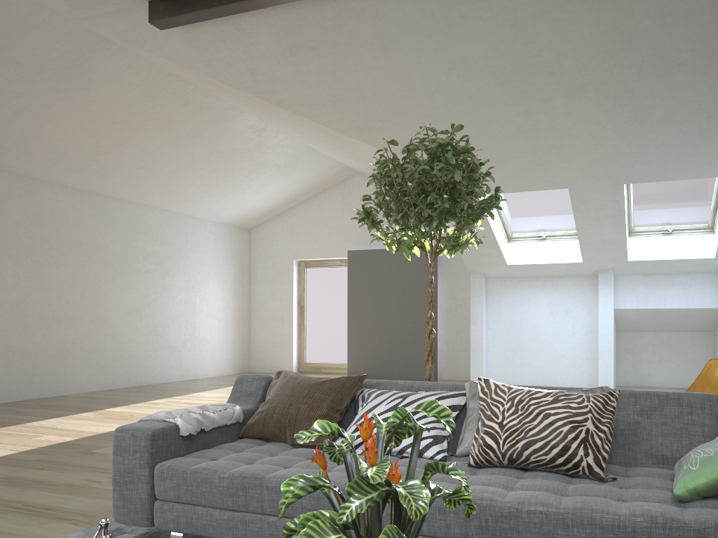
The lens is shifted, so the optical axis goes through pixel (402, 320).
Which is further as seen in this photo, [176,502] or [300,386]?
[300,386]

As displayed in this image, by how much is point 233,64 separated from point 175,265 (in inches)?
198

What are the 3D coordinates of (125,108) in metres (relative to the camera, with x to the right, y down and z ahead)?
(-3.15, -2.42, 7.09)

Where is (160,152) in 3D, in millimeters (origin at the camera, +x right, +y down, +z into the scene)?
(-3200, -2234, 8257)

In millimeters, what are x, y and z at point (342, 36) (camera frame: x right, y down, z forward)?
(-512, -2448, 5350)

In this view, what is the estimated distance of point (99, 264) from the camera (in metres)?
8.76

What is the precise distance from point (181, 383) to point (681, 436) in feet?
28.6

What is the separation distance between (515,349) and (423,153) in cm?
372

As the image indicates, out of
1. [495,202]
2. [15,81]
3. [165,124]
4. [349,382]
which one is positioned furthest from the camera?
[165,124]

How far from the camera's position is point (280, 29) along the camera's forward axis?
538cm

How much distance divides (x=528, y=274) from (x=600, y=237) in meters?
1.49

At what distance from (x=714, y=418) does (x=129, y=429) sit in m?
2.34

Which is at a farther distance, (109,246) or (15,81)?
(109,246)

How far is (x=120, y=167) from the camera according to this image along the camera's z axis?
8.27 metres

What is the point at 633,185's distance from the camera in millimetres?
7441

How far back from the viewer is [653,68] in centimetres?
522

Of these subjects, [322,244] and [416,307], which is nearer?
[416,307]

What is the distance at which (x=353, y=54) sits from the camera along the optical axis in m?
5.54

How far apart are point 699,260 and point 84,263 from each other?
823 cm

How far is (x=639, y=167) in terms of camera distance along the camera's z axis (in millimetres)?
6481

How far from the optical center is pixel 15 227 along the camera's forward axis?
24.9 feet

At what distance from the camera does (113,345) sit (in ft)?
29.4

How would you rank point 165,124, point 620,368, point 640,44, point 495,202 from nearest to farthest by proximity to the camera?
1. point 495,202
2. point 640,44
3. point 165,124
4. point 620,368
